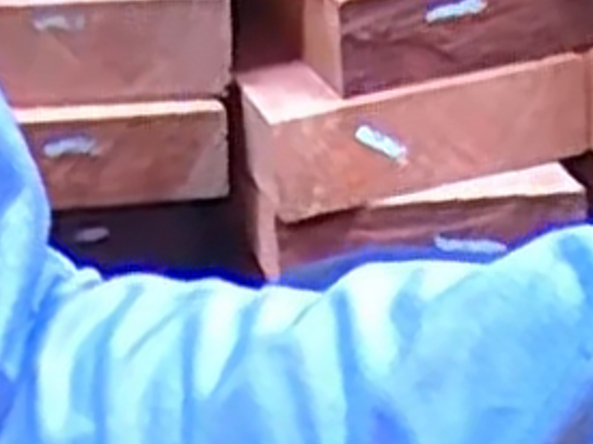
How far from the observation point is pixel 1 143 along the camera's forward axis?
0.363 metres

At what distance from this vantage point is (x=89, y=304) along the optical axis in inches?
14.79

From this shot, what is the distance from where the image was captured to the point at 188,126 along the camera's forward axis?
2.005 ft

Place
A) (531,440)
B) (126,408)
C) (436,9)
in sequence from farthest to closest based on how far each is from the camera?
(436,9) > (126,408) > (531,440)

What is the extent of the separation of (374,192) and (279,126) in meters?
0.048

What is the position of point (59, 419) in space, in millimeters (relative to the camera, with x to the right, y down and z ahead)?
(-52, 44, 349)

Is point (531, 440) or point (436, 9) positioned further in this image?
point (436, 9)

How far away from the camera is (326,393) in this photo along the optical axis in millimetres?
314

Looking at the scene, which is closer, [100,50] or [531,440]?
[531,440]

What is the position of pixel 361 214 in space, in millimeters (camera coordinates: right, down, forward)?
(25, -3, 608)

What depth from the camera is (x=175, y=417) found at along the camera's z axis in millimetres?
334

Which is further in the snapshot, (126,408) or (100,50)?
(100,50)

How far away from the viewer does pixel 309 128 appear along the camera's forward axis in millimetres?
587

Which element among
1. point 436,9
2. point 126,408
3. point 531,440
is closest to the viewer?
point 531,440

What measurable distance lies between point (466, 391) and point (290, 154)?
0.304 m

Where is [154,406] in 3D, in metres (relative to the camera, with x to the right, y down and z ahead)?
(-0.030, 0.039, 0.338)

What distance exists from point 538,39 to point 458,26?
0.119 ft

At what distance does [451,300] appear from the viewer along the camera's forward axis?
1.004 feet

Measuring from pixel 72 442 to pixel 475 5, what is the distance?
31.2 centimetres

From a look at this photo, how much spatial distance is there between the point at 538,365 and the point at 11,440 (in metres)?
0.130

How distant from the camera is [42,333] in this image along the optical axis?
14.27 inches

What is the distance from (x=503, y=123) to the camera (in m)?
0.624
